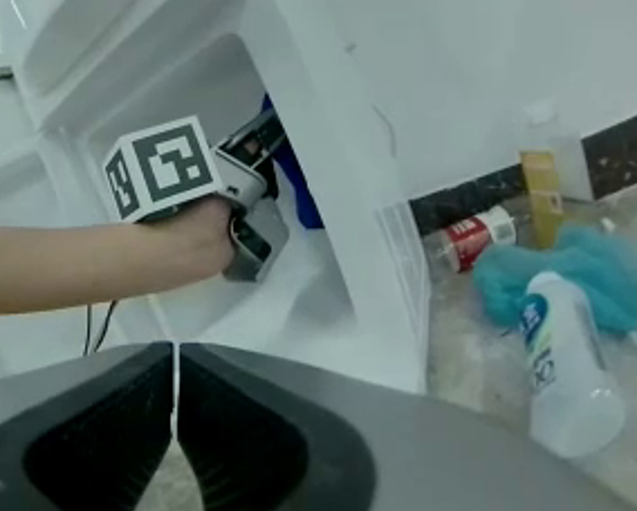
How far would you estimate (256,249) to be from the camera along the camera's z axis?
30.0 cm

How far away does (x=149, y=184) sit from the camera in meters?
0.226

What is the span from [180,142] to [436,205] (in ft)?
1.423

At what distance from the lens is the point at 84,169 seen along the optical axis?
0.317 meters

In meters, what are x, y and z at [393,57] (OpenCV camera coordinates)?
(0.129, -0.280, 0.476)

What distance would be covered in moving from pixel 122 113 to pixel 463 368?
436mm

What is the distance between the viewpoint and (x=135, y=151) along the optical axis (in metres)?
0.220

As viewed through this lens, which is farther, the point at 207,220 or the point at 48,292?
the point at 207,220

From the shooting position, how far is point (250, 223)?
0.293 m

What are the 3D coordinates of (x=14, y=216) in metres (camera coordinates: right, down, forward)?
(-0.398, -0.038, 0.329)

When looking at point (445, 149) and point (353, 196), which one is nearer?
point (353, 196)

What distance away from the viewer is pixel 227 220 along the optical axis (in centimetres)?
27.8

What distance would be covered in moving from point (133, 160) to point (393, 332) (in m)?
0.253

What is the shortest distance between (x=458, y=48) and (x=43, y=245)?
1.874 ft

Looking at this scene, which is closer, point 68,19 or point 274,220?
point 68,19

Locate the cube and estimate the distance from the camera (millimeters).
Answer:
[171, 173], 234 millimeters

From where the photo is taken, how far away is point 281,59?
224 millimetres

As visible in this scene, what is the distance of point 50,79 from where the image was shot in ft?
0.717
